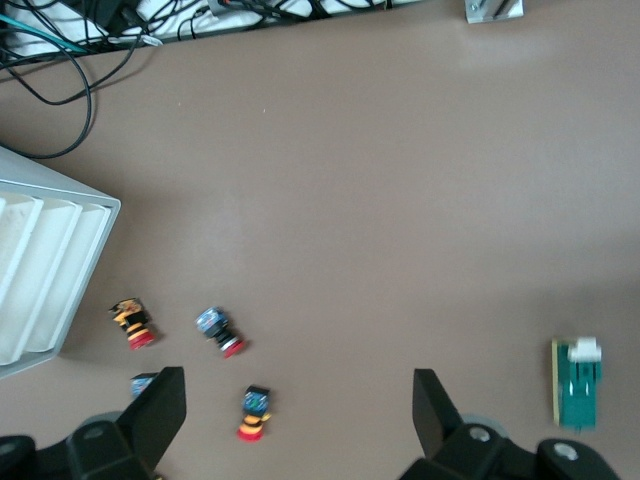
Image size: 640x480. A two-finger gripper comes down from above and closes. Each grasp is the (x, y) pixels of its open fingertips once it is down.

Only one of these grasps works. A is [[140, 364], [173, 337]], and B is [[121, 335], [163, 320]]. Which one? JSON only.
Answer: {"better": "B", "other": "misses"}

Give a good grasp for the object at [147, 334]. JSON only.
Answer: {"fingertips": [[129, 295], [149, 346]]}

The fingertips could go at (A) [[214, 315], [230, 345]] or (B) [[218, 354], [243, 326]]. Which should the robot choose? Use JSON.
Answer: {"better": "B", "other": "too_narrow"}

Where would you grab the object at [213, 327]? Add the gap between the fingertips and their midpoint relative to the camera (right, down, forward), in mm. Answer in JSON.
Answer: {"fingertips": [[209, 340], [235, 320]], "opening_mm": 54, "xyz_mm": [-157, 135, 605]}

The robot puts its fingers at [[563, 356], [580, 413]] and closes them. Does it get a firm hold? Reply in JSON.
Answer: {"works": false, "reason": "too_narrow"}

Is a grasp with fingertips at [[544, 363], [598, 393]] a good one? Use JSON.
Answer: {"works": true}

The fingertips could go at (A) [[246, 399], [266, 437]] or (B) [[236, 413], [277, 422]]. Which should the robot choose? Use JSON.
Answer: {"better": "B", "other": "finger_hits_object"}

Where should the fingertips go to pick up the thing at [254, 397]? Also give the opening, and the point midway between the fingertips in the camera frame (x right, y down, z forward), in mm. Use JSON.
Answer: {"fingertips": [[240, 406], [276, 414]], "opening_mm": 58, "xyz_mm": [-101, 260, 603]}

